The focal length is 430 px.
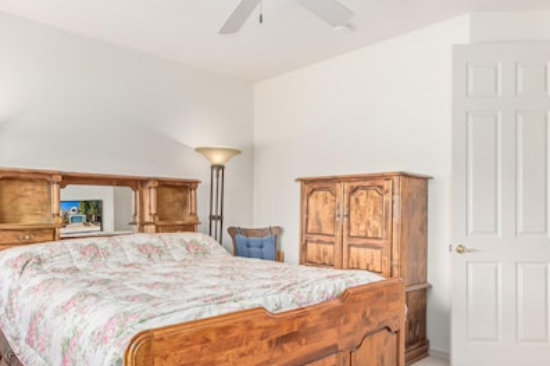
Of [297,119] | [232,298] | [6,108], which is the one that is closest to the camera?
[232,298]

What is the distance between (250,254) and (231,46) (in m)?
2.18

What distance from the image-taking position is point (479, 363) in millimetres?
3456

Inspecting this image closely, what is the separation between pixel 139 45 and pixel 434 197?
3073 mm

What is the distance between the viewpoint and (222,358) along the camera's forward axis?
5.39ft

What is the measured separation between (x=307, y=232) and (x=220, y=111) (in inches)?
71.7

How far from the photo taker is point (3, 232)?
3140 millimetres

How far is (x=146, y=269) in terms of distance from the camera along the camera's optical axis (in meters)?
3.06

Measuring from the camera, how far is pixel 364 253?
382 centimetres

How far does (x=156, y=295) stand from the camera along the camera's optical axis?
2068mm

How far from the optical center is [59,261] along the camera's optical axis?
289 centimetres

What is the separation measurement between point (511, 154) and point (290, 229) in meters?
2.28

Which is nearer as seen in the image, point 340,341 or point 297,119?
point 340,341

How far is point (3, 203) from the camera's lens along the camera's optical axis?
3.27 metres

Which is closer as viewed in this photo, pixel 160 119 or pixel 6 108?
pixel 6 108

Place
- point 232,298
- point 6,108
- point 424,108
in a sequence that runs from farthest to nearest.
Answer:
point 424,108, point 6,108, point 232,298

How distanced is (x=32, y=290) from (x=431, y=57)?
363 cm

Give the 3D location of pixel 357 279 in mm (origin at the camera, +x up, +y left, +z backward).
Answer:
(-569, -473, -2563)

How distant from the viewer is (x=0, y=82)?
3386 millimetres

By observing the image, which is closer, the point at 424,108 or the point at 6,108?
the point at 6,108

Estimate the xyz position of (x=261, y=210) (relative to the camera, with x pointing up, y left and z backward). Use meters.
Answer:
(-0.34, 0.18, -5.32)

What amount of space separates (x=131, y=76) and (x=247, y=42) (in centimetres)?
120

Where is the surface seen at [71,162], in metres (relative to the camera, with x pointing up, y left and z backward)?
(0.18, 1.84, -3.76)
